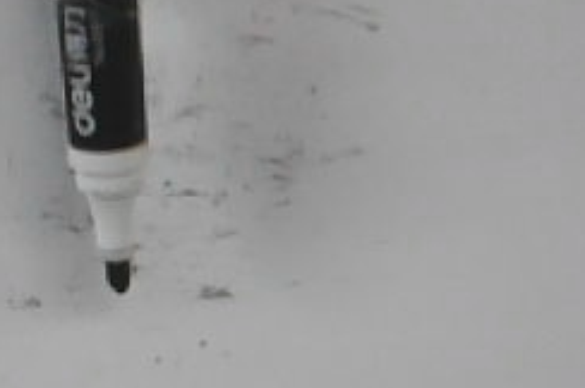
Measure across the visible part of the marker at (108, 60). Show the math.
Physical span: about 1.4 cm
Edge pixels: (61, 62), (143, 59)
Span in pixels = sqrt((143 - 61)^2 + (62 - 59)^2) = 82 px
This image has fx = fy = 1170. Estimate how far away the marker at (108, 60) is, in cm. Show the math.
Depth = focal length * physical span / span in pixels = 1170 * 1.4 / 82 = 20.0 cm
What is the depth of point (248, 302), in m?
0.252
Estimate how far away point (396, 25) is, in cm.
22.3
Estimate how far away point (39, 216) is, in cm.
24.1
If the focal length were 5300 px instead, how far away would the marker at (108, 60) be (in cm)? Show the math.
Depth = focal length * physical span / span in pixels = 5300 * 1.4 / 82 = 90.5 cm
